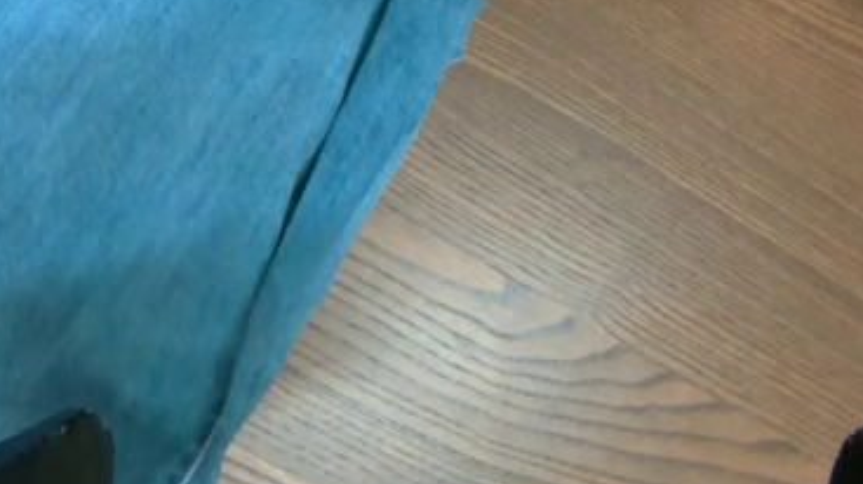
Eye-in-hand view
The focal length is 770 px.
end effector to the jeans at (x=31, y=160) axial - 19 cm
the jeans at (x=31, y=160) lateral displacement - left: 17 cm
